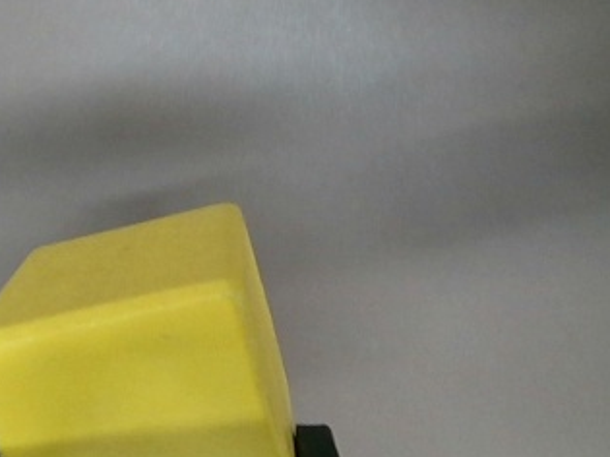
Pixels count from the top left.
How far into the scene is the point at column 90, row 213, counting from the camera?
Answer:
about 27.9cm
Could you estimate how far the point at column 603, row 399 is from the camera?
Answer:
about 31.7cm
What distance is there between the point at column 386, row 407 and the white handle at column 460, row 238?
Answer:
not in frame
